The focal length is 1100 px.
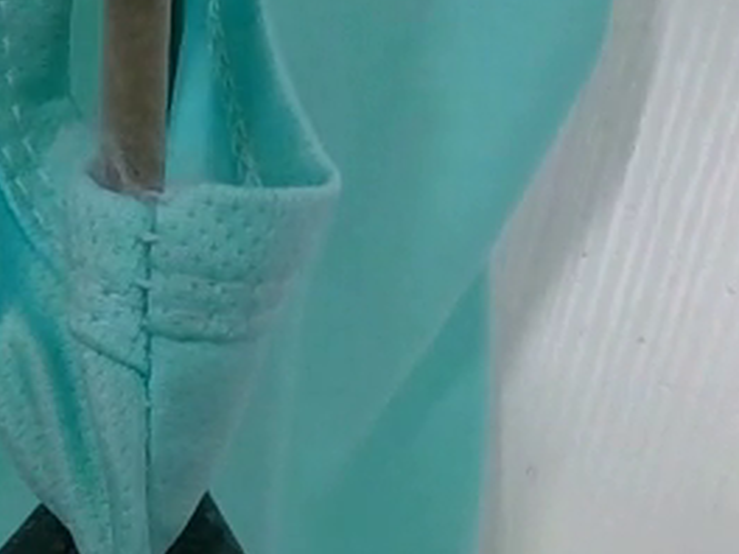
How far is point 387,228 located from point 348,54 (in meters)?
0.040

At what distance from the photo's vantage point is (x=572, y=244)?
263 millimetres

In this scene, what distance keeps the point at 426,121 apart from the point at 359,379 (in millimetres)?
59

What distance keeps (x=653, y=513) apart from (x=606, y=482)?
0.040ft

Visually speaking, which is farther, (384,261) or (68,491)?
(384,261)

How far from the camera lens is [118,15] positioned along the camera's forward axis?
0.356 feet

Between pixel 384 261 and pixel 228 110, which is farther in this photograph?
pixel 384 261

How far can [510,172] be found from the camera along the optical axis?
256 millimetres

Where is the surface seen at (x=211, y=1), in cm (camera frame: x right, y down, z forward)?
(-1.7, -2.9, 11.6)

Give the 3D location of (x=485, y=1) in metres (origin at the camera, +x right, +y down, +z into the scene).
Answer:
(0.024, -0.060, 0.255)

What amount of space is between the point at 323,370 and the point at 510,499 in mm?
52

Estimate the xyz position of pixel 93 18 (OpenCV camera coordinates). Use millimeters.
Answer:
(-28, -27, 112)

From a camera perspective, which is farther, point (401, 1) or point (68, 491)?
point (401, 1)

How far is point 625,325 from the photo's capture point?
0.260 metres

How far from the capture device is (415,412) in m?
0.255

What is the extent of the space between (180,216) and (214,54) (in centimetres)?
2.8

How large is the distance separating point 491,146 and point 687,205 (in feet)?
0.150

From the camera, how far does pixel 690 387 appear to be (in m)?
0.257

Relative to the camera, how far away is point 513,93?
25.5 cm

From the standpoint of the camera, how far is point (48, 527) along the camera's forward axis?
0.111m

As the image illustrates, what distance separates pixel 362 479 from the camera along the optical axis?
0.830 ft
